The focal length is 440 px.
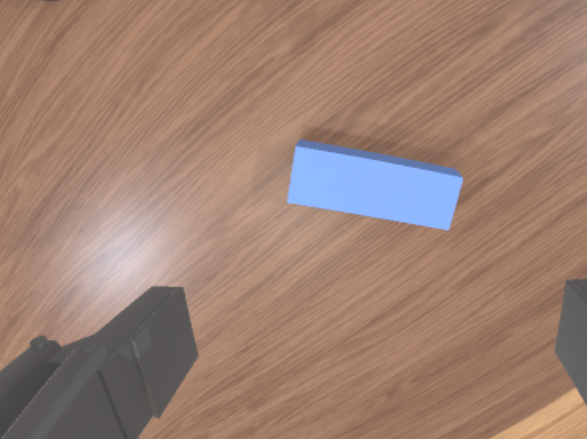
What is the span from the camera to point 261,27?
26.6 centimetres

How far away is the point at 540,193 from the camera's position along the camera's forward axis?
282mm

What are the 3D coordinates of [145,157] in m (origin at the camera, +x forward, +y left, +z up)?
(0.305, 0.107, 0.045)

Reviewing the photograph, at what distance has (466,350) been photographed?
1.100 feet

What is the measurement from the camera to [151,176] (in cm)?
31.0

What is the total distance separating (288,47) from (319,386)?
0.271m

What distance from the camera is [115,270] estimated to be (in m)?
0.341

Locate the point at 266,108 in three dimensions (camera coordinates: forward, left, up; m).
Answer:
(0.285, 0.019, 0.072)

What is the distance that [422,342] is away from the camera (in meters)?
0.336

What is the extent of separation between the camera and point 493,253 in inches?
11.91

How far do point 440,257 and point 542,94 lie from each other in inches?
5.48

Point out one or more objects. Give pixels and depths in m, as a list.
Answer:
- block (374, 185): 0.272 m

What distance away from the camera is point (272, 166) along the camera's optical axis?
29.8cm
